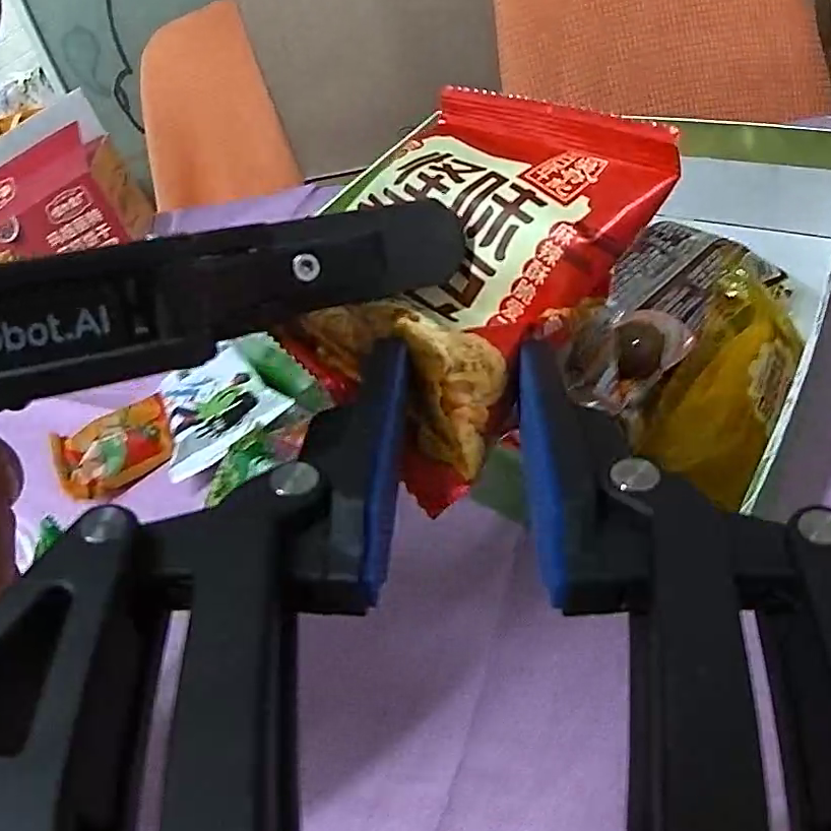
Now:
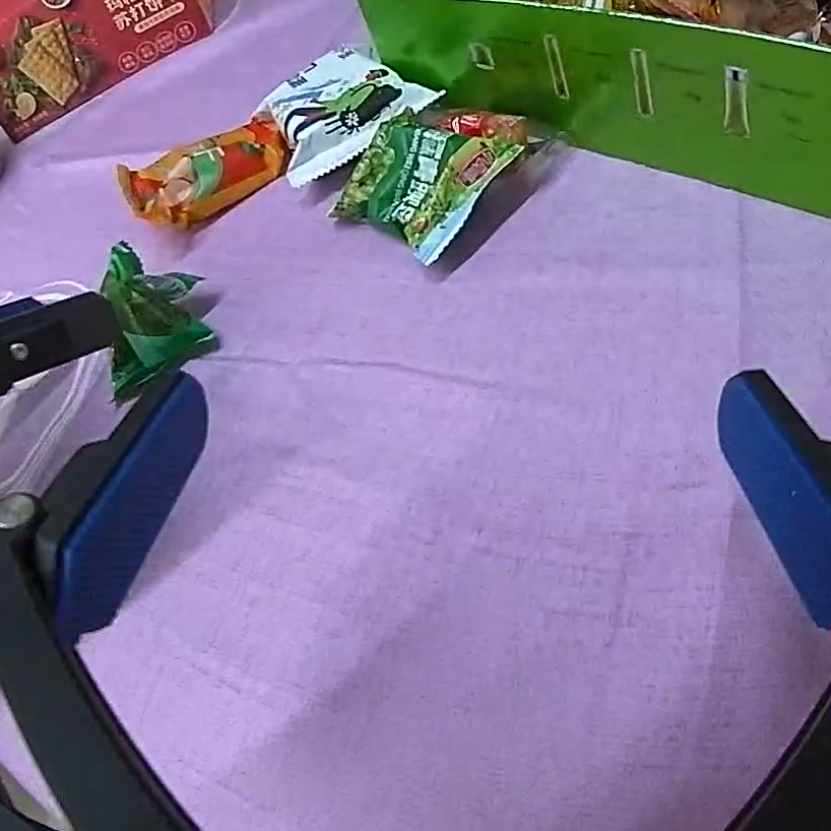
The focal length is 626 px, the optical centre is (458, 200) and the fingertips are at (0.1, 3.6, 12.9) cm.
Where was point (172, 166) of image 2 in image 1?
[89, 442]
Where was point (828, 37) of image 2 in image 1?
[651, 333]
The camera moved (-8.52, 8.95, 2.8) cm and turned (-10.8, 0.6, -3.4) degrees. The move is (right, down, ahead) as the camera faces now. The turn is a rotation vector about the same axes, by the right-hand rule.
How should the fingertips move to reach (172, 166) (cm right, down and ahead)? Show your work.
Match in image 1: (89, 442)
Lens distortion: too large to triangulate
Depth by eye ≈ 30.3 cm
Right of the camera ≈ -15.0 cm
Down from the camera ≈ -1.8 cm
Offset = (right, down, depth) − fingertips = (-15.0, -1.8, 30.3) − (0.1, 3.6, 12.9) = (-15.1, -5.4, 17.4) cm
Between the fingers? no
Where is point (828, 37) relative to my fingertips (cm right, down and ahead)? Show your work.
Match in image 1: (651, 333)
Lens distortion: too large to triangulate
Depth by eye ≈ 21.9 cm
Right of the camera ≈ 15.3 cm
Down from the camera ≈ -6.7 cm
Offset = (right, down, depth) − fingertips = (15.3, -6.7, 21.9) − (0.1, 3.6, 12.9) = (15.2, -10.3, 9.0) cm
Between the fingers? no
